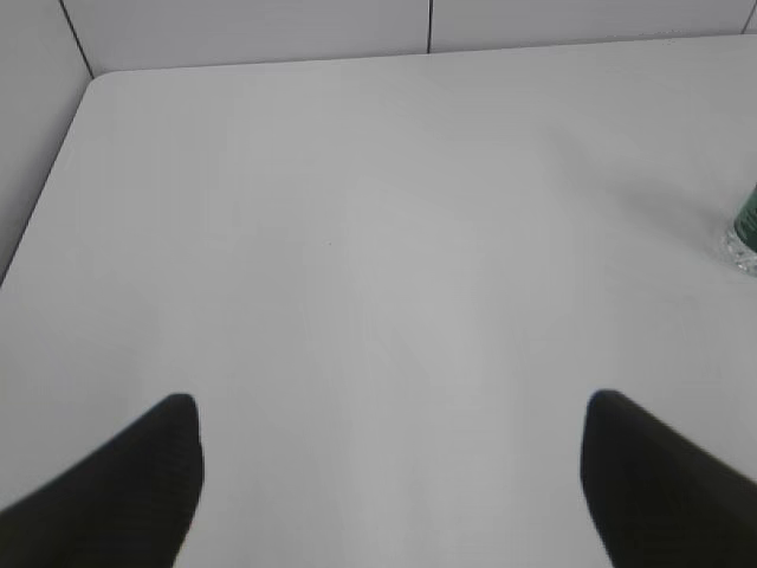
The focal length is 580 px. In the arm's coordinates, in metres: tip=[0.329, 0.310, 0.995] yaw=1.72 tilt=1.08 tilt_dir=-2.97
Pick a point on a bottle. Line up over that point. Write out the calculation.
Bottle: pixel (745, 231)
Where the gripper would land: below the picture
Gap right in the picture ≈ 0.269 m
Gap up in the picture ≈ 0.265 m
Picture right, in the arm's axes = (cos(yaw), sin(yaw)) = (cos(1.72), sin(1.72)) = (-0.149, 0.989)
Picture up, in the arm's axes = (-sin(yaw), cos(yaw)) = (-0.989, -0.149)
Move = gap right * picture right + gap up * picture up = 0.269 * (-0.149, 0.989) + 0.265 * (-0.989, -0.149) = (-0.302, 0.227) m
Goal = tip + move = (0.329, 0.310) + (-0.302, 0.227) = (0.027, 0.537) m
Distance to move = sqrt((-0.302)^2 + 0.227^2) = 0.378 m
Lined up already (within 0.02 m)? 0.378 >= 0.02, so no
